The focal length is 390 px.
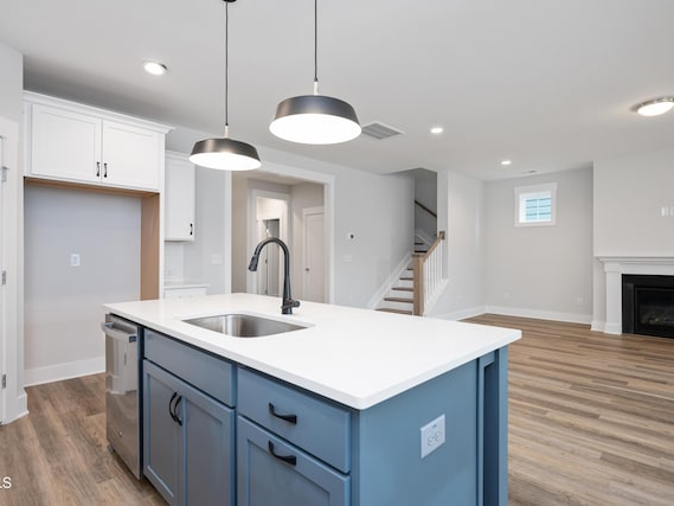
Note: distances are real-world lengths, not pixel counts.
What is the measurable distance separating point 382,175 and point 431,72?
3.99m

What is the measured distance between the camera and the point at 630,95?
136 inches

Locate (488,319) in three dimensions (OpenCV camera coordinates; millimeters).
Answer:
(2747, 1198, 6996)

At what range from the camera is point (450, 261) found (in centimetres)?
674

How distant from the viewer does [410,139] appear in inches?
191

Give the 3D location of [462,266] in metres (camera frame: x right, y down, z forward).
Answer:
(2.30, 0.24, 7.09)

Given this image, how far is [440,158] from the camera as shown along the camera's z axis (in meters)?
5.83

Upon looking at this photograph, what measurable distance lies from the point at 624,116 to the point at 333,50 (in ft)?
10.7

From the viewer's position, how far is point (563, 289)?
673 centimetres

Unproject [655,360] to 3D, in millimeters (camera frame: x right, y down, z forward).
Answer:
(3571, 1207, 4263)

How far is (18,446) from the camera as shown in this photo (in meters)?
2.52

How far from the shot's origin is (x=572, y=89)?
335 cm

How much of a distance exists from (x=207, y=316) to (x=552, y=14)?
270 centimetres

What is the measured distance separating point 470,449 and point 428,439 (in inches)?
14.1

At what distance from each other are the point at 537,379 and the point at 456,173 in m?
4.13

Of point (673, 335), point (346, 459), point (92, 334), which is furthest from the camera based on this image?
point (673, 335)

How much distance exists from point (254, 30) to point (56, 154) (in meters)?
1.92

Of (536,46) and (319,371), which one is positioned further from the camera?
(536,46)

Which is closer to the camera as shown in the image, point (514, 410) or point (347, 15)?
point (347, 15)

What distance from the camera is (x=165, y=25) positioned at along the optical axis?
8.29 ft

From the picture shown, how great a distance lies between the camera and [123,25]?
253 cm

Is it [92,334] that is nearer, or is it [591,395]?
[591,395]

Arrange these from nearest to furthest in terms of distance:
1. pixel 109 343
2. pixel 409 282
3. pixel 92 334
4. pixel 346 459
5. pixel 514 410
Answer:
1. pixel 346 459
2. pixel 109 343
3. pixel 514 410
4. pixel 92 334
5. pixel 409 282
